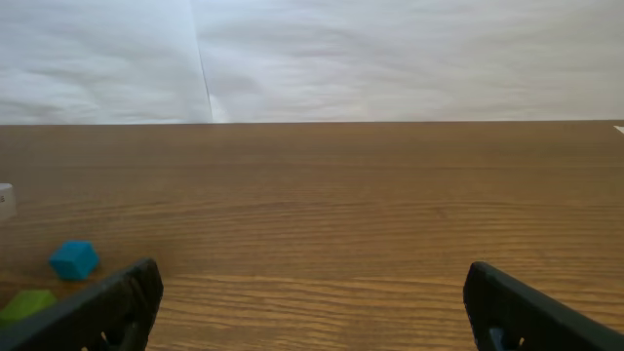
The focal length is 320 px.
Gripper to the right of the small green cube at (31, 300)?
Yes

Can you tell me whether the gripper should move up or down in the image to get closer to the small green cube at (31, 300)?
Down

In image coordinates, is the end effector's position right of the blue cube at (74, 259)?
Yes

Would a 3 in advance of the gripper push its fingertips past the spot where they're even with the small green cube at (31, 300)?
No

